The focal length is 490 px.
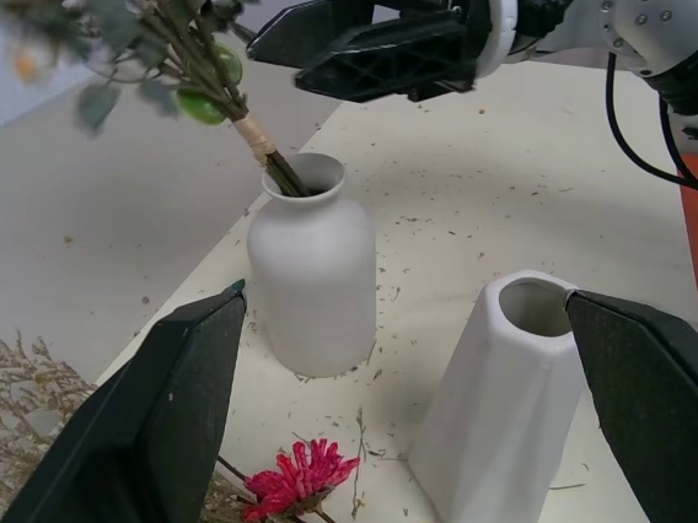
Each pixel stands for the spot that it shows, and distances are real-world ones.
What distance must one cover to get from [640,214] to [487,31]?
30.0 cm

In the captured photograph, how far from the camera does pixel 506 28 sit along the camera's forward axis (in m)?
0.215

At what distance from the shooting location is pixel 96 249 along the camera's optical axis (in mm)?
421

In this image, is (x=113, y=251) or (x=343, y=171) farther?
(x=113, y=251)

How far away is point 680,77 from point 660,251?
184 millimetres

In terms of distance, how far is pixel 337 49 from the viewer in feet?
0.630

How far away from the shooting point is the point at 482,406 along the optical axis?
18.7 centimetres

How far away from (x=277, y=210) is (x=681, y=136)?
0.262m

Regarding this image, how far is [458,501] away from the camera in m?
0.225

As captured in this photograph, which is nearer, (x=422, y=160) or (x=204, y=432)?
(x=204, y=432)

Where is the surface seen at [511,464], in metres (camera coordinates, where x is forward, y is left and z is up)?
(0.200, -0.069, -0.086)

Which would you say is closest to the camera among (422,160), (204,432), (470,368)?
(204,432)

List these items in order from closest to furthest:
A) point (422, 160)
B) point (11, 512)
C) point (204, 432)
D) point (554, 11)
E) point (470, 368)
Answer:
point (11, 512) < point (204, 432) < point (470, 368) < point (554, 11) < point (422, 160)

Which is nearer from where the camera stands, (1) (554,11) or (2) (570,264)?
(1) (554,11)

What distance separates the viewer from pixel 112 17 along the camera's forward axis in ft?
0.629

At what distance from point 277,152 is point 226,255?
0.189 meters

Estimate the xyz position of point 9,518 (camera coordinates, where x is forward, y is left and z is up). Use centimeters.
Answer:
(5.2, 3.7, -2.8)

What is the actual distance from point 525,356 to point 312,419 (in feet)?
0.550

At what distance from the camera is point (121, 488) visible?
5.9cm

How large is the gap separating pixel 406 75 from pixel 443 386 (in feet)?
0.443

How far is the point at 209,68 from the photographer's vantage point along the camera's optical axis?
0.685 feet

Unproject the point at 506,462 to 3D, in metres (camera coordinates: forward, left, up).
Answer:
(0.199, -0.067, -0.085)

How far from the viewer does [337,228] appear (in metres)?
0.256
